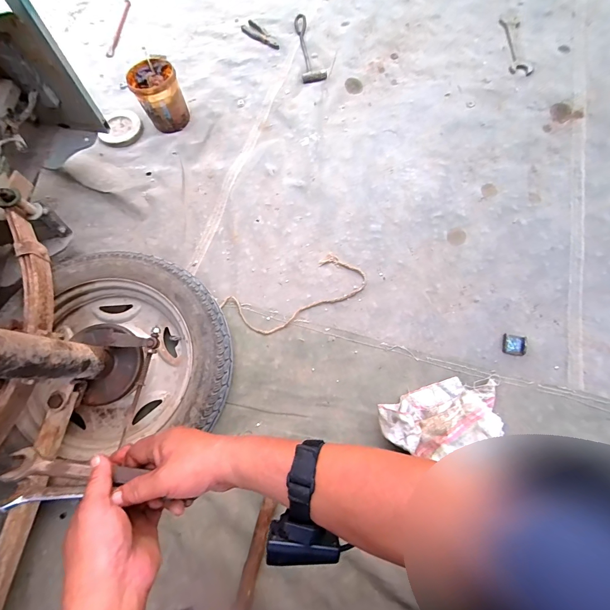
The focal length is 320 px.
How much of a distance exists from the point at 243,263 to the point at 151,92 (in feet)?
1.602

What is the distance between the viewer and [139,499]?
321 mm

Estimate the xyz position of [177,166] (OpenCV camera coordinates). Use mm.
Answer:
(-335, -364, 845)

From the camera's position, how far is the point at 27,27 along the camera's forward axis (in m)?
0.547

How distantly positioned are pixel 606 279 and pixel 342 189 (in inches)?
23.35

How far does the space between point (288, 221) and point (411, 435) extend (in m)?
0.539

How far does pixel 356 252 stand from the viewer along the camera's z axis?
747 millimetres

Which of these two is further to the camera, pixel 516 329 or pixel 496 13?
pixel 496 13

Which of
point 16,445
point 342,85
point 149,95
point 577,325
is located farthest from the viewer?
point 342,85

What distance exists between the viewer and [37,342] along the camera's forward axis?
0.405 m

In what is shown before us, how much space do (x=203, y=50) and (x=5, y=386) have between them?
106.5 centimetres

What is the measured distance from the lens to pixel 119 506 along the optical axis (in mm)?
317

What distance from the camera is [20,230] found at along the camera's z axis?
54.3cm

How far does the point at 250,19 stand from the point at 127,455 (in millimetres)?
1298

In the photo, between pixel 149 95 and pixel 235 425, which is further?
pixel 149 95

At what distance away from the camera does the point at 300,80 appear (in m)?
0.942

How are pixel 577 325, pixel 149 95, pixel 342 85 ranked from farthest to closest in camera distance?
pixel 342 85 → pixel 149 95 → pixel 577 325

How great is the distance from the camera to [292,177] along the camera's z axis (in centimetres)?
82.9

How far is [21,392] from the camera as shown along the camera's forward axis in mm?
487

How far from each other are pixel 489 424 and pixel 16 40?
3.472 ft

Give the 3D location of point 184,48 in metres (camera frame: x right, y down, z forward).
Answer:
(-0.378, -0.807, 1.012)

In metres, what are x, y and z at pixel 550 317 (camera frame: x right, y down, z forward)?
(0.498, 0.025, 0.653)

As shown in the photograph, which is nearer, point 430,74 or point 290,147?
point 290,147
